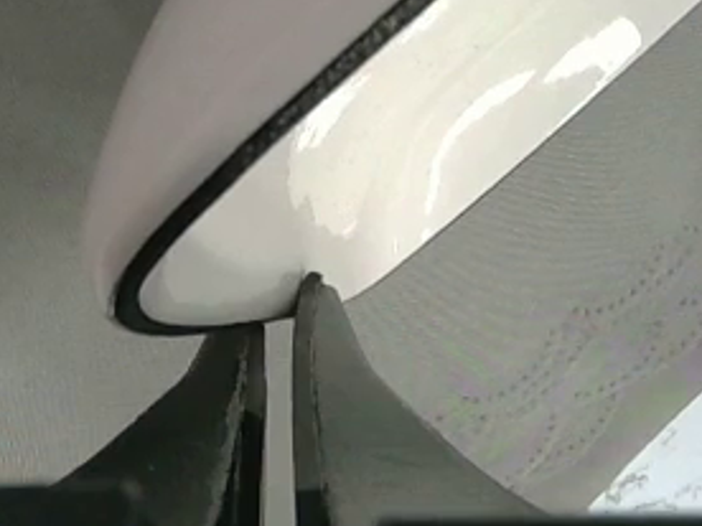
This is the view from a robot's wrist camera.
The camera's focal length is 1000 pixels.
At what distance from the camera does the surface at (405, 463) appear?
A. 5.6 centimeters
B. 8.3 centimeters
B
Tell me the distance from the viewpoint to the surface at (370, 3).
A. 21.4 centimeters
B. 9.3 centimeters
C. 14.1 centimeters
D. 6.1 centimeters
B
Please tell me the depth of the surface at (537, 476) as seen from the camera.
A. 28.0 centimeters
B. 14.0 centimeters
A
